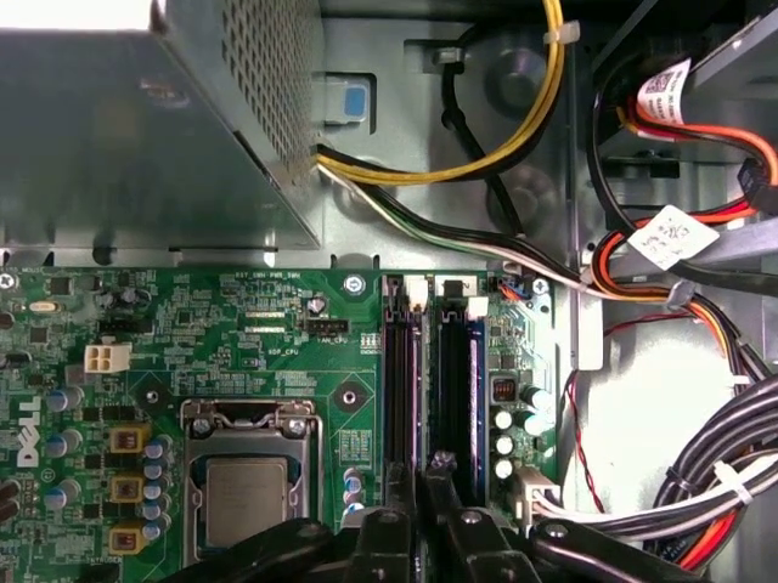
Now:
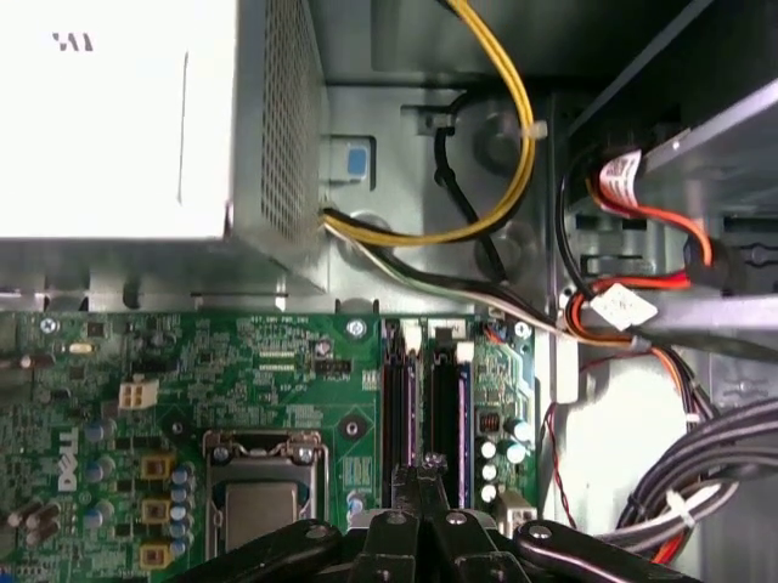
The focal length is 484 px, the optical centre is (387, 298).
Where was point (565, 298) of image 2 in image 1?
[589, 253]
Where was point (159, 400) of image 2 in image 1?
[132, 365]
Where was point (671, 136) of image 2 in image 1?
[731, 35]
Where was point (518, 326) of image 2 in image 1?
[536, 282]
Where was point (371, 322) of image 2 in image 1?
[371, 278]
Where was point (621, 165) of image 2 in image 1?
[665, 80]
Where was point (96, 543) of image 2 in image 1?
[61, 526]
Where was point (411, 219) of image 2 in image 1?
[416, 165]
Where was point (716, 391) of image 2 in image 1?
[770, 348]
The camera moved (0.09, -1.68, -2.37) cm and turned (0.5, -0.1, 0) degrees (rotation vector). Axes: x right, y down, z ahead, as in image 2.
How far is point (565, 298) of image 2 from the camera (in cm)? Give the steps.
Match in image 1: (589, 253)
Lens distortion: small
Corrected for the turn = (589, 253) rotated by (-0.5, 0.1, 0) degrees = (590, 257)
Parallax in y = 257 - 298 = -41 px
Pixels from centre = 257 - 298 = -41 px
Depth = (focal length * move down - pixels from centre * move ahead) / parallax = (484 * (-1.68) - (-41) * (-2.37)) / (-41) = (-813.12 - 97.17) / (-41) = -910.29 / (-41) = 22.2 cm
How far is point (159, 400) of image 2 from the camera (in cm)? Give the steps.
Match in image 1: (132, 365)
Lens distortion: small
Corrected for the turn = (132, 365) rotated by (-0.5, 0.1, 0) degrees = (133, 369)
Parallax in y = 369 - 400 = -31 px
Pixels from centre = 369 - 298 = 71 px
Depth = (focal length * move down - pixels from centre * move ahead) / parallax = (484 * (-1.68) - 71 * (-2.37)) / (-31) = (-813.12 - (-168.27)) / (-31) = -644.85 / (-31) = 20.8 cm
